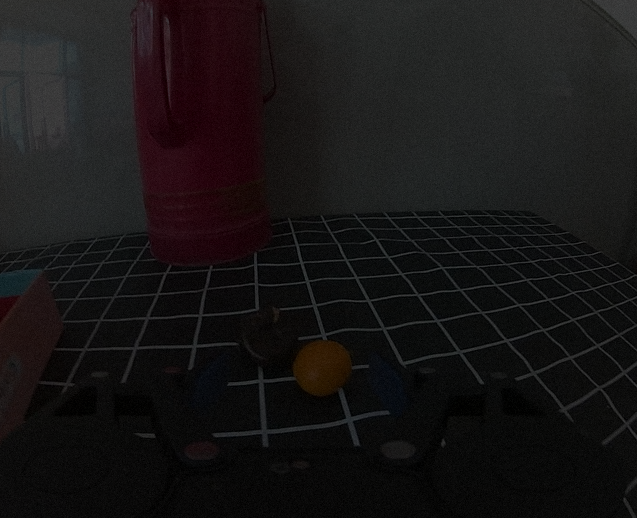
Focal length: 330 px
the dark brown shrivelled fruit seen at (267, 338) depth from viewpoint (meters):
0.19
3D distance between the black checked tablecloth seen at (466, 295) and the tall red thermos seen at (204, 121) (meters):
0.28
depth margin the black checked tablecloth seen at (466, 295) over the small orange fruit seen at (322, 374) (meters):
0.11
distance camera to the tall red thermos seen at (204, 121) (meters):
0.27
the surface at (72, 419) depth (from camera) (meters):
0.06
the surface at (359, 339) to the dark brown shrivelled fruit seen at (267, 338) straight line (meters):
0.07
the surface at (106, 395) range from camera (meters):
0.07
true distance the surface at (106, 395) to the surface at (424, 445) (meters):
0.08
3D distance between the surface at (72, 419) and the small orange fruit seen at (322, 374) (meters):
0.13
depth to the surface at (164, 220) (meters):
0.31
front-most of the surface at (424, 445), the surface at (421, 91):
surface at (424, 445)
